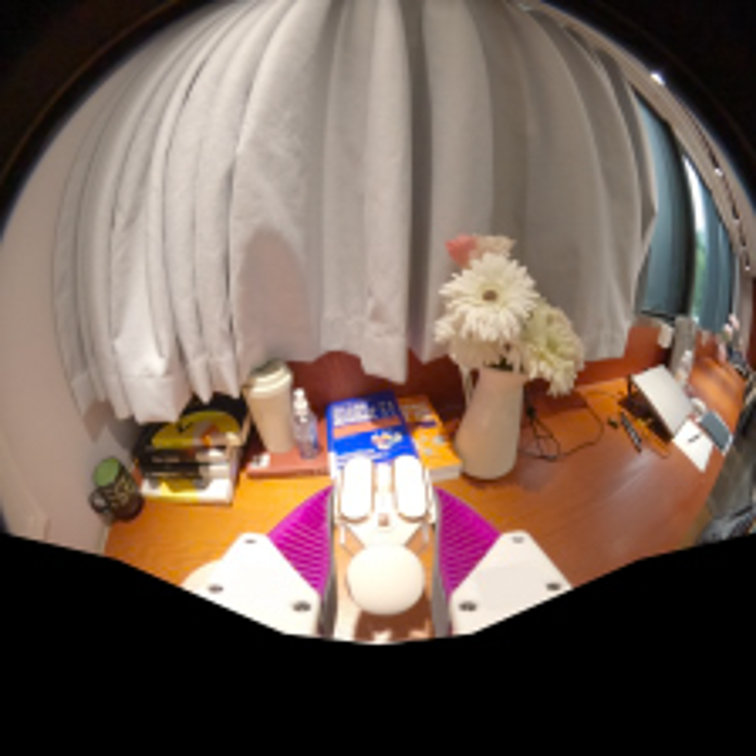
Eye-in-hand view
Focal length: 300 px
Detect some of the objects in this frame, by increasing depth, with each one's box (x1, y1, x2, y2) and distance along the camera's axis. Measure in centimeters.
1. white daisy flower: [435, 253, 537, 348]; 31.9 cm
2. white daisy flower: [516, 300, 584, 395]; 33.7 cm
3. pink flower: [446, 236, 476, 267]; 34.8 cm
4. white daisy flower: [449, 338, 506, 371]; 36.9 cm
5. black and yellow book: [138, 446, 243, 506]; 42.2 cm
6. white flower vase: [456, 368, 526, 479]; 46.1 cm
7. black and yellow book: [135, 395, 253, 466]; 46.9 cm
8. clear pump bottle: [294, 388, 321, 459]; 47.4 cm
9. red book: [243, 418, 327, 479]; 49.6 cm
10. orange book: [398, 395, 462, 483]; 53.3 cm
11. blue book: [327, 392, 418, 479]; 54.5 cm

